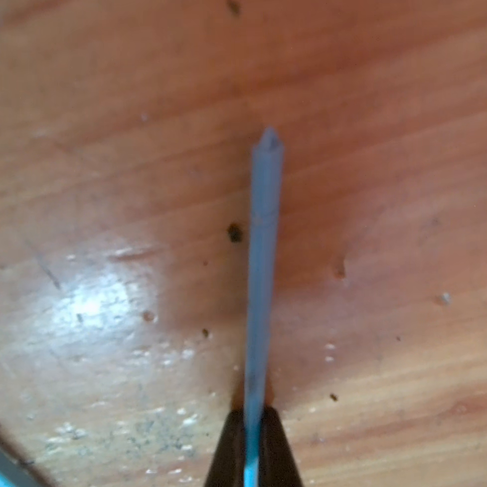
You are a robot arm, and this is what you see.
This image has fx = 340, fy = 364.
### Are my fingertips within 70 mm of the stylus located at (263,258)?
Yes

